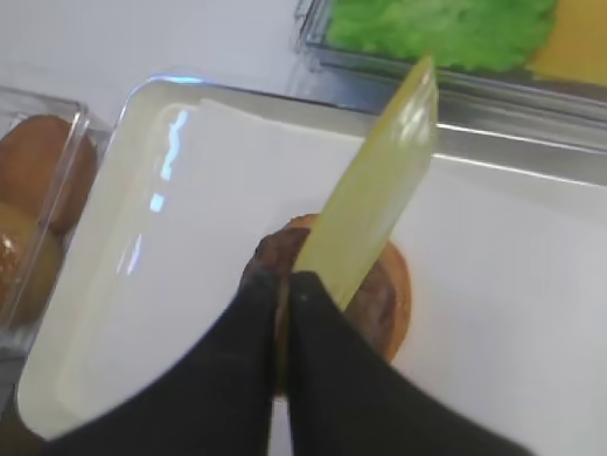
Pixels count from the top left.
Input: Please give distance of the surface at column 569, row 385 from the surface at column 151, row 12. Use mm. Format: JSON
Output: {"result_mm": 379}
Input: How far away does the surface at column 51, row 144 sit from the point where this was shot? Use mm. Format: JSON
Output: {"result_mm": 419}
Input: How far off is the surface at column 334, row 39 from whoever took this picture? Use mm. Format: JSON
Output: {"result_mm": 303}
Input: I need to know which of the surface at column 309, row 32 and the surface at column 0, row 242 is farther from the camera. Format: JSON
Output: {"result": "surface at column 0, row 242"}
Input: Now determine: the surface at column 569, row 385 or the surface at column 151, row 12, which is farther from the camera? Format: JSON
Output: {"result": "surface at column 151, row 12"}
